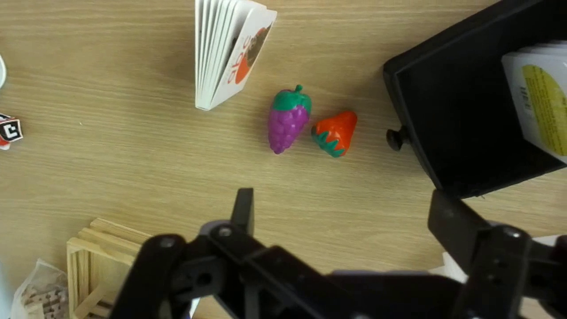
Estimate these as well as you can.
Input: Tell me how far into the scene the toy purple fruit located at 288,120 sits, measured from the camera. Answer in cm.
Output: 32.8 centimeters
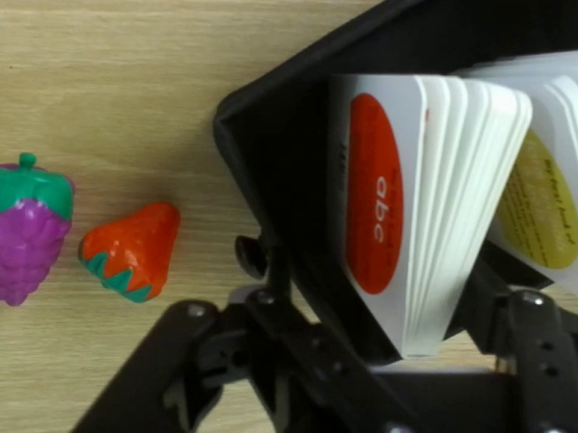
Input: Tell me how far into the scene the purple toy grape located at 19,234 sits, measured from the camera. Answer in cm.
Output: 19.1 centimeters
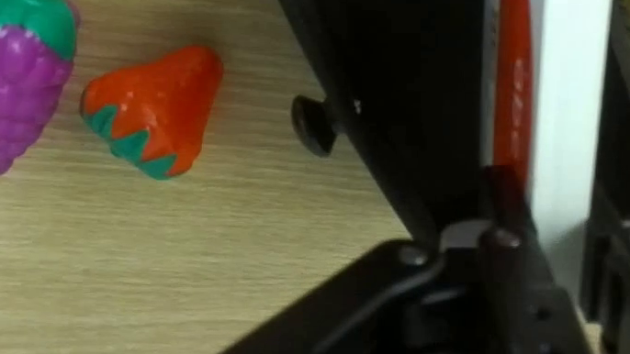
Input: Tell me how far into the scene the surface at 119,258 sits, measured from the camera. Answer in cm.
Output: 31.6 centimeters
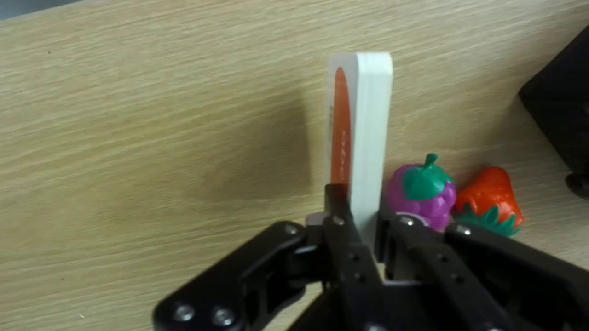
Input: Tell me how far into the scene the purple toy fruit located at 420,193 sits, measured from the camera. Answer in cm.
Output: 22.5 centimeters
